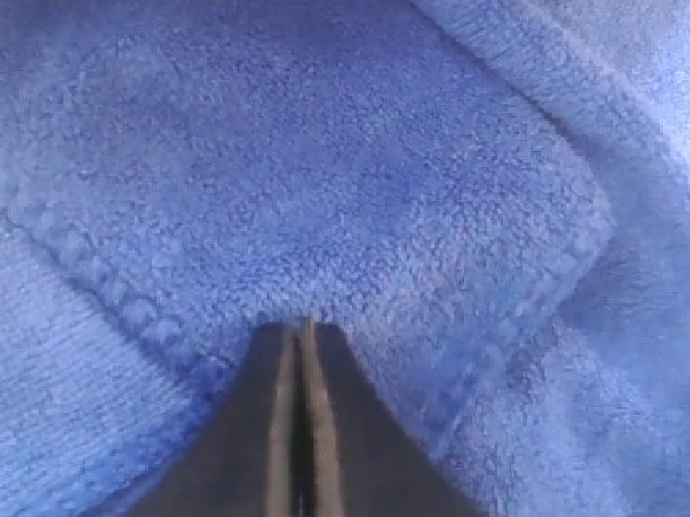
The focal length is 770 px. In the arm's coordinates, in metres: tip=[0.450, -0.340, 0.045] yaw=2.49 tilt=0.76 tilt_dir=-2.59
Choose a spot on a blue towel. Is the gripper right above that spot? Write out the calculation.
Blue towel: at (444, 95)
Going straight down, the gripper lands at: (275, 384)
Offset right in the image ≈ 0.033 m
Offset up in the image ≈ 0.057 m
Image right, in the arm's axes = (cos(yaw), sin(yaw)) = (cos(2.49), sin(2.49)) = (-0.795, 0.606)
Image up, in the arm's axes = (-sin(yaw), cos(yaw)) = (-0.606, -0.795)
Move = offset right × image right + offset up × image up = 0.033 × (-0.795, 0.606) + 0.057 × (-0.606, -0.795) = (-0.061, -0.025) m
Target = tip + move = (0.450, -0.340) + (-0.061, -0.025) = (0.389, -0.365) m
Distance to move = √((-0.061)² + (-0.025)²) = 0.066 m
Lined up (within 0.02 m)? 0.066 ≥ 0.02, so no
